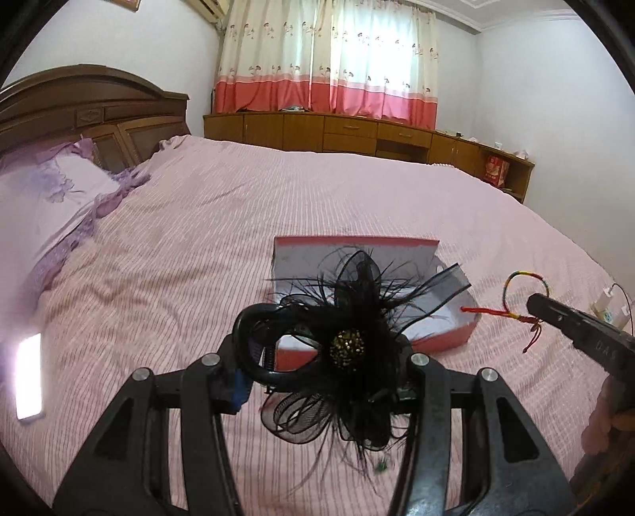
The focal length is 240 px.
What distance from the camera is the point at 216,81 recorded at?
1869mm

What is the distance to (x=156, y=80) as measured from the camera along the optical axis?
1.010 m

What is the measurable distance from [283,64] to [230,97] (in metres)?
0.621

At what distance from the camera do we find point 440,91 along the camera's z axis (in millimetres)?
2102

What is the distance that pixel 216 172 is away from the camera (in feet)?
2.733

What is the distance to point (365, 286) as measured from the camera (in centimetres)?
9.3

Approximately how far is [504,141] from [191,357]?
9.814 feet

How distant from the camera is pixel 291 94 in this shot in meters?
2.054

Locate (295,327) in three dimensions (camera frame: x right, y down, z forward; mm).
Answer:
(-7, 28, 90)

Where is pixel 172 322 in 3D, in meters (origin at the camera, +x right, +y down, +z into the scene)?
(-0.192, 0.094, 0.282)

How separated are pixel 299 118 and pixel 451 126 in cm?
184.4

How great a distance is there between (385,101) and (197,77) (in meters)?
1.951

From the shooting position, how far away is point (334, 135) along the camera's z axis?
2.099 meters

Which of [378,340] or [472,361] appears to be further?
[472,361]

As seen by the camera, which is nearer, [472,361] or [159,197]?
[472,361]

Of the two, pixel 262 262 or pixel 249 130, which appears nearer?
pixel 262 262

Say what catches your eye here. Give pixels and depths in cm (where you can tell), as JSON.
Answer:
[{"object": "phone", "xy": [27, 377]}, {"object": "black feathered hair clip", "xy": [346, 350], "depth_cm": 8.0}]

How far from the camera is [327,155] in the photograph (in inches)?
47.04
